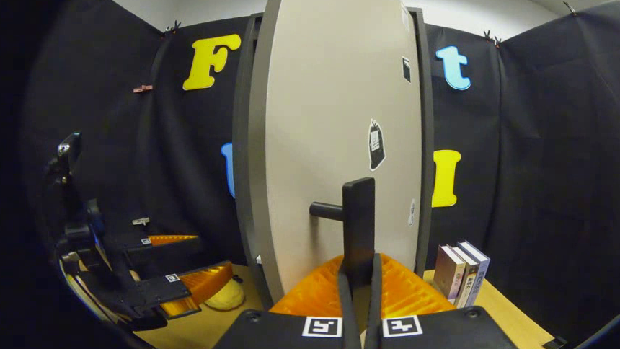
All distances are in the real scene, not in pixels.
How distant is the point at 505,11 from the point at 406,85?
4.673ft

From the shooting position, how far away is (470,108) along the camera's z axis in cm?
79.1

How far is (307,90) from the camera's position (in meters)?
0.136

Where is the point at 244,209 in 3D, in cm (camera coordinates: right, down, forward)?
(-13.4, 8.1, 45.6)

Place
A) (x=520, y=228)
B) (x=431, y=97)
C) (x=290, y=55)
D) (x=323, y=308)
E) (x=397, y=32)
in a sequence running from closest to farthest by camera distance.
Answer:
(x=323, y=308)
(x=290, y=55)
(x=397, y=32)
(x=431, y=97)
(x=520, y=228)

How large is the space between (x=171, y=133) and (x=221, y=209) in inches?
17.28

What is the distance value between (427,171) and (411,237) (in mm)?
138

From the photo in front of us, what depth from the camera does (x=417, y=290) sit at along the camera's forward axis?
9.1 centimetres

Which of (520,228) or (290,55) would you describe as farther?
(520,228)

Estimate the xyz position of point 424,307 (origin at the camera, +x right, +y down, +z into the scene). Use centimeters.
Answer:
(4.3, 6.6, 7.4)

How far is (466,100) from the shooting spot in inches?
31.02

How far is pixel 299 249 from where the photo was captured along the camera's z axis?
0.451 ft

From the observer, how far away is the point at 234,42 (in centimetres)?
82.7

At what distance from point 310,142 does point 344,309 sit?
107mm

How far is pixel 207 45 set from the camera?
33.05 inches

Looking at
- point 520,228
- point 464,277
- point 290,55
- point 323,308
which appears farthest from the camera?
point 520,228

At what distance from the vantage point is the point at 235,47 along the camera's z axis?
0.830 metres

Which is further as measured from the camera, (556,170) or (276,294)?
(556,170)

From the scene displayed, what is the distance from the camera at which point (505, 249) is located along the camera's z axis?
2.457 feet

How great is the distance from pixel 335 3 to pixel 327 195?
0.585ft

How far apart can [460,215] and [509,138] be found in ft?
1.559

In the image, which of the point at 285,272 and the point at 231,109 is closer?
the point at 285,272

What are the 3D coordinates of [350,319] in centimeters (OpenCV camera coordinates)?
(1.2, 6.6, 7.5)
